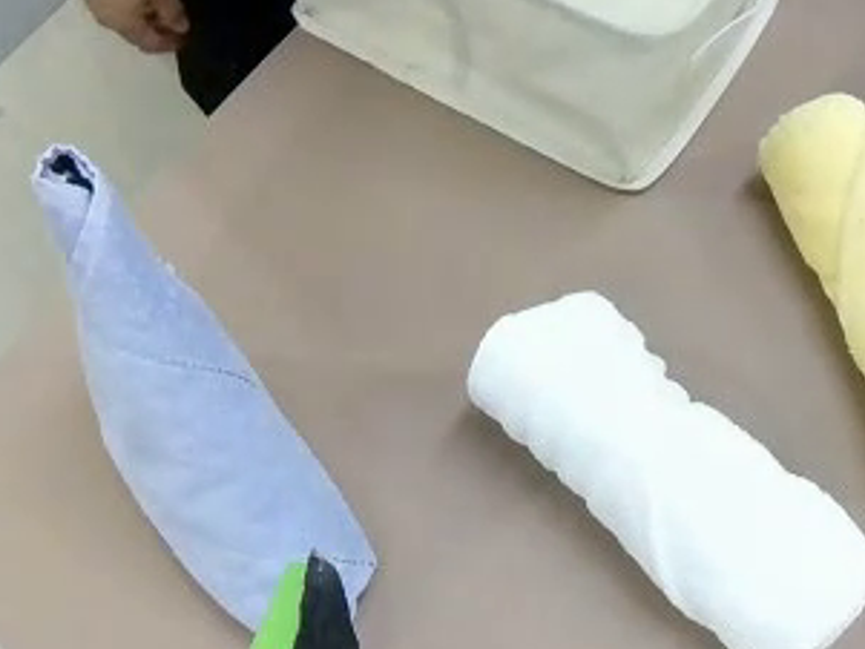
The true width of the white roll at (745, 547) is 7.7 centimeters.
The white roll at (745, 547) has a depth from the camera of 45.6 centimeters.
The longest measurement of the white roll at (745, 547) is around 22.0 centimeters.
